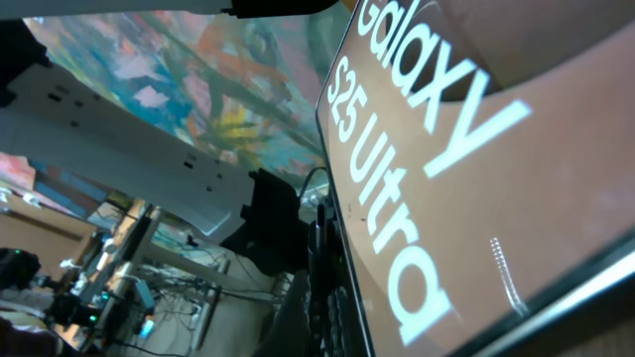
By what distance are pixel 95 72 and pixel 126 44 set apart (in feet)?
0.744

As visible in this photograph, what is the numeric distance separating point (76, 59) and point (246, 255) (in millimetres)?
1125

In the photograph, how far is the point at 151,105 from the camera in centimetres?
117.7

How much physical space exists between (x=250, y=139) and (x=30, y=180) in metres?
2.216

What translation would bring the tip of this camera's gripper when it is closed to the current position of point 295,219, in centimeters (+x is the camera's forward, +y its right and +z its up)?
(25.1, -2.1, -1.1)

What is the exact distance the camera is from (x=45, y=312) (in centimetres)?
105.4

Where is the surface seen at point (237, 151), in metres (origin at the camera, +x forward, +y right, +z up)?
(1.328, -0.317, 0.107)

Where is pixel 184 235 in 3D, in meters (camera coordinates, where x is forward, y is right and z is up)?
(2.504, -1.018, -0.456)

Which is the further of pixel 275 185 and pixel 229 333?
pixel 229 333

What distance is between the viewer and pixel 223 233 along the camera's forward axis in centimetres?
29.6

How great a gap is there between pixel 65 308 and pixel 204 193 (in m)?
1.195

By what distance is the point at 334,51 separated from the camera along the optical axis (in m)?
0.826

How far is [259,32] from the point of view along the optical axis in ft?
2.718

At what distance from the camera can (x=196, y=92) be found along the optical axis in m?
1.077

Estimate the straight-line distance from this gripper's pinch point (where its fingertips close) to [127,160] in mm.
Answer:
218

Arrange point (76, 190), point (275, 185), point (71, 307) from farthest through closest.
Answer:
point (76, 190), point (71, 307), point (275, 185)

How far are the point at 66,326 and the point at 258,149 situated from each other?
2.995ft

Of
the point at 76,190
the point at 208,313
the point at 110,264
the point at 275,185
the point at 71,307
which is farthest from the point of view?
the point at 208,313

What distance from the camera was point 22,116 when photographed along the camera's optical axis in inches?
8.36

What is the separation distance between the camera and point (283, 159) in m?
1.301

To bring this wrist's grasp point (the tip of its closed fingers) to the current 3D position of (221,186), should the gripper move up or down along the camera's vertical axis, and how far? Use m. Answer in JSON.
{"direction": "up", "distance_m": 0.026}

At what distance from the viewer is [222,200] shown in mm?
293

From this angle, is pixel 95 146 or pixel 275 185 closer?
pixel 95 146

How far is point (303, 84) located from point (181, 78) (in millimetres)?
411

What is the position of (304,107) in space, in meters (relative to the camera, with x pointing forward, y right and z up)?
(1.024, -0.033, 0.221)

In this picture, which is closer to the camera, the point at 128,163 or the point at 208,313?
the point at 128,163
